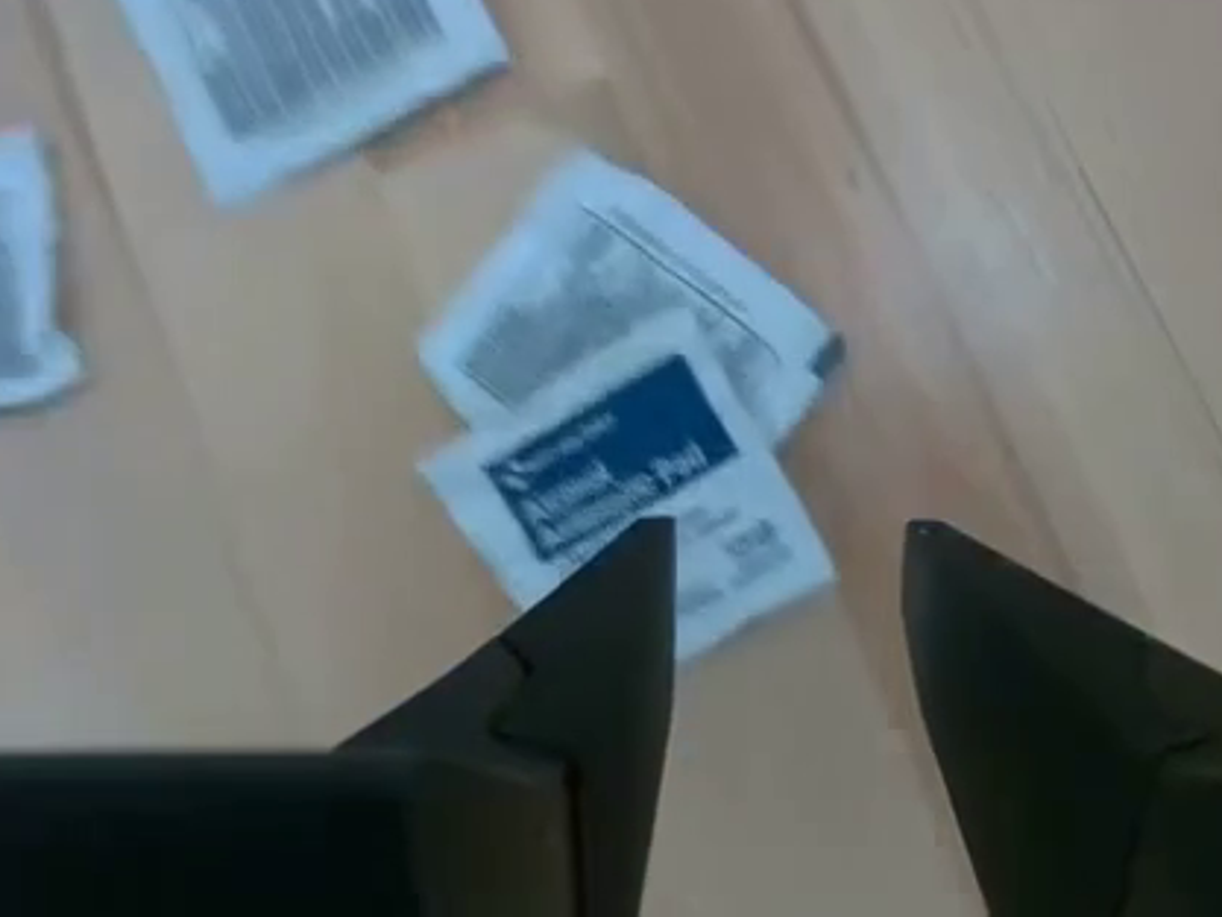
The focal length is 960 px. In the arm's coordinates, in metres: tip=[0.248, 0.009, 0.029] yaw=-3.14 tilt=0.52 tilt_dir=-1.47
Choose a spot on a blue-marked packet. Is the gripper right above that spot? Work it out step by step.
Blue-marked packet: at (631, 446)
Going straight down, the gripper lands at: (784, 553)
Offset right in the picture ≈ -0.024 m
Offset up in the picture ≈ 0.017 m
Picture right, in the arm's axes = (cos(yaw), sin(yaw)) = (cos(-3.14), sin(-3.14)) = (-1.000, -0.002)
Picture up, in the arm's axes = (-sin(yaw), cos(yaw)) = (0.002, -1.000)
Move = offset right × picture right + offset up × picture up = -0.024 × (-1.000, -0.002) + 0.017 × (0.002, -1.000) = (0.024, -0.017) m
Goal = tip + move = (0.248, 0.009) + (0.024, -0.017) = (0.272, -0.008) m
Length of the move = √(0.024² + (-0.017)²) = 0.029 m
Lined up (within 0.02 m)? 0.029 ≥ 0.02, so no
